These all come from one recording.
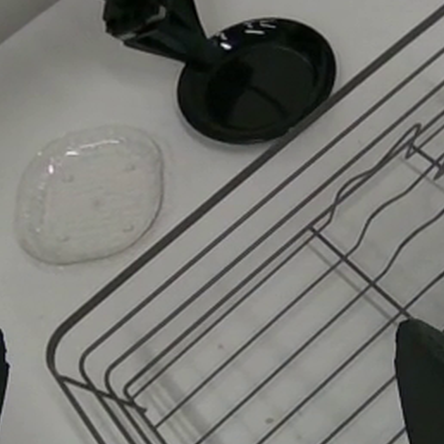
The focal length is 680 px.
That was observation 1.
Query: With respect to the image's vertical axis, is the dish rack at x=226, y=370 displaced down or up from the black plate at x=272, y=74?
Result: down
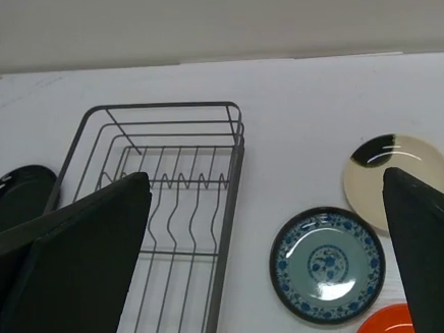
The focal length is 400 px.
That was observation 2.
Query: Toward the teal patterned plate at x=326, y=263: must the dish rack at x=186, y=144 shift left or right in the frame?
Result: right
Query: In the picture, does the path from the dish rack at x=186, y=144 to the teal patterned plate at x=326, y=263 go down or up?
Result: down
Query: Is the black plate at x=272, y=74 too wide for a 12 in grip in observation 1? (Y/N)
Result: N
